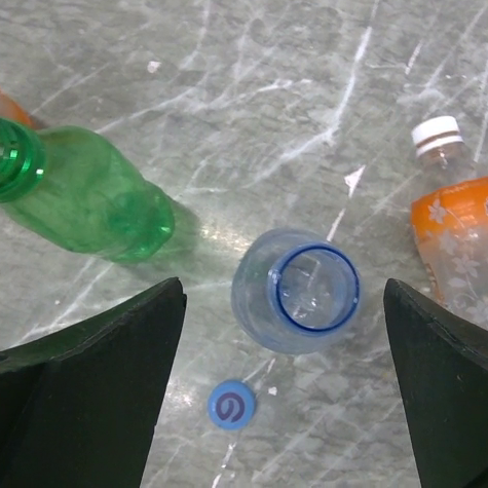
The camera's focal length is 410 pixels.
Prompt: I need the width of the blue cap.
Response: about 3 cm

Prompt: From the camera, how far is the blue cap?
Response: about 27 cm

